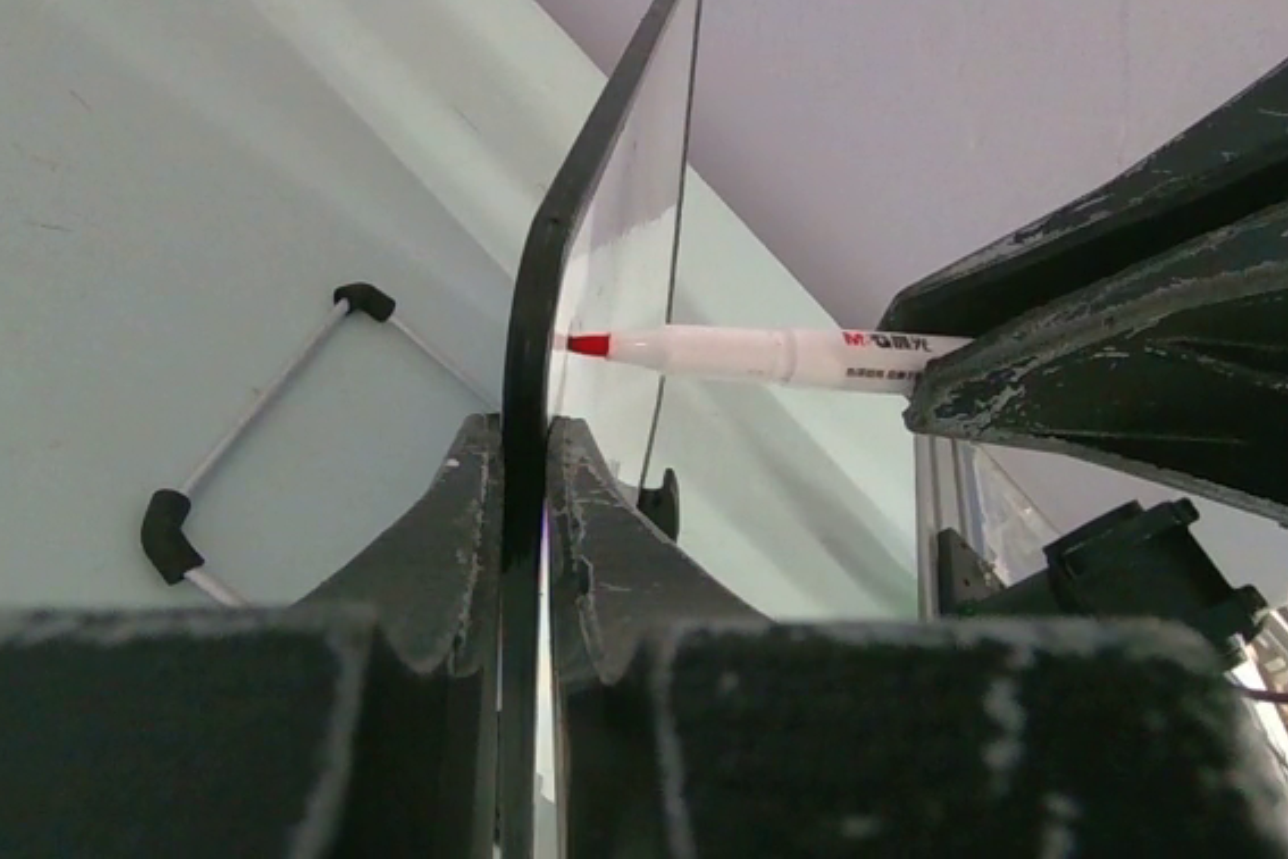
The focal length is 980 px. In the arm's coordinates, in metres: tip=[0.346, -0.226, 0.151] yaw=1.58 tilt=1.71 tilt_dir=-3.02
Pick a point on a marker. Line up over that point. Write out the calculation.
Marker: pixel (852, 360)
Going straight down, the gripper lands at: (120, 791)
Offset right in the image ≈ 0.036 m
Offset up in the image ≈ 0.012 m
Image right, in the arm's axes = (cos(yaw), sin(yaw)) = (cos(1.58), sin(1.58)) = (-0.009, 1.000)
Image up, in the arm's axes = (-sin(yaw), cos(yaw)) = (-1.000, -0.009)
Move = offset right * image right + offset up * image up = 0.036 * (-0.009, 1.000) + 0.012 * (-1.000, -0.009) = (-0.012, 0.036) m
Target = tip + move = (0.346, -0.226) + (-0.012, 0.036) = (0.334, -0.190) m
Length of the move = sqrt((-0.012)^2 + 0.036^2) = 0.038 m
Lined up before the move (within 0.02 m)? 0.038 >= 0.02, so no
